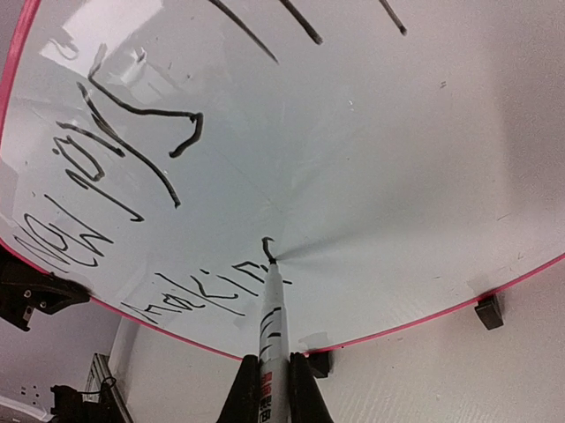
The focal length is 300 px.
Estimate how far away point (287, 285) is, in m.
0.165
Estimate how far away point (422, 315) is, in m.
0.195
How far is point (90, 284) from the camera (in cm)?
19.0
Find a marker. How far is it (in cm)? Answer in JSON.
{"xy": [272, 308], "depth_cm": 11.2}
